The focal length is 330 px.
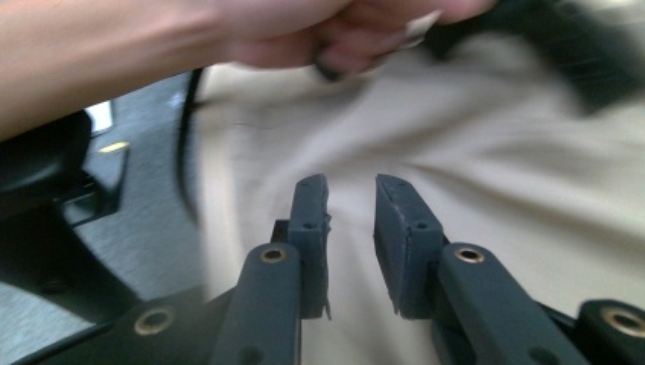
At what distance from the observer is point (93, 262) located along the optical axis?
306mm

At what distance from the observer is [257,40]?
6.74 inches

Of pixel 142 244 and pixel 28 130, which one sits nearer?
pixel 28 130

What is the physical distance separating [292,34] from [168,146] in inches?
48.30

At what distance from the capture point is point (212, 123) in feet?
0.769

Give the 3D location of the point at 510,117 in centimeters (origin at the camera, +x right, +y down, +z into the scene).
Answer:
(10.8, -3.7, 18.9)

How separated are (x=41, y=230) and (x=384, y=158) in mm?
265

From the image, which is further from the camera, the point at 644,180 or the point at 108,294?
the point at 108,294

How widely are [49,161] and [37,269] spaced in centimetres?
14.2

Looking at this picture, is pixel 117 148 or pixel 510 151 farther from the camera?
pixel 117 148

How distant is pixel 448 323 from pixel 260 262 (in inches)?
1.57

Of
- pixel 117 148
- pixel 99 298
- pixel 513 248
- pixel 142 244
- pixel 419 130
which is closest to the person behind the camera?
pixel 513 248

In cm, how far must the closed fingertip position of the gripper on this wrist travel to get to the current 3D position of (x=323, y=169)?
7.9

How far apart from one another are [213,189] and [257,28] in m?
0.096

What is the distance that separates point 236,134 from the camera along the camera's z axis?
224mm

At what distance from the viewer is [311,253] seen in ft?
0.252

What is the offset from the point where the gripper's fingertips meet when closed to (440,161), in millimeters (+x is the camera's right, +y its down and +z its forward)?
(56, -18, 67)

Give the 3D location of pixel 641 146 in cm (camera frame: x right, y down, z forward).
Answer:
(15.9, -1.8, 16.4)

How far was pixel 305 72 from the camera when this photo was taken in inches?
9.76

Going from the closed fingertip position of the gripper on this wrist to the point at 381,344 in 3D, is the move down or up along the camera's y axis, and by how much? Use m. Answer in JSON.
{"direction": "down", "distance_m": 0.058}

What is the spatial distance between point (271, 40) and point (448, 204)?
0.408 ft

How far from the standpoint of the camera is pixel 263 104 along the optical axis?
23.7 cm

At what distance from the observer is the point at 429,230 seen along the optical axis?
7.4 centimetres

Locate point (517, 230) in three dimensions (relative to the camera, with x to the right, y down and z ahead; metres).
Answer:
(0.091, 0.023, 0.153)

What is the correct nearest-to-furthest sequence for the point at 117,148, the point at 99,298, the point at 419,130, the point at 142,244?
the point at 419,130, the point at 99,298, the point at 142,244, the point at 117,148

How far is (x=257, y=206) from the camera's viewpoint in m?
0.189

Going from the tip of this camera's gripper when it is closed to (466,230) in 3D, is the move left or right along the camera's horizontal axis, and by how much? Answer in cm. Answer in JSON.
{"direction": "right", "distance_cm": 6.1}
